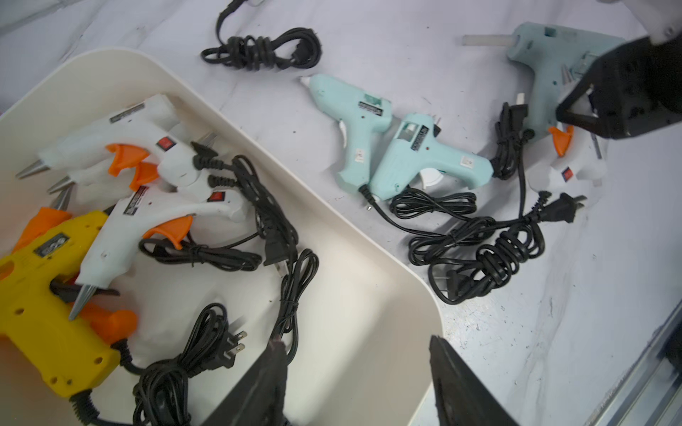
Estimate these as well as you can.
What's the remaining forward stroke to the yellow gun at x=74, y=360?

4.1 centimeters

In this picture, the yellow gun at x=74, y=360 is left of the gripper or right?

left

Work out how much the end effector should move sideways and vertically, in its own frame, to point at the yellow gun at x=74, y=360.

left: 18.9 centimeters, then down: 7.0 centimeters

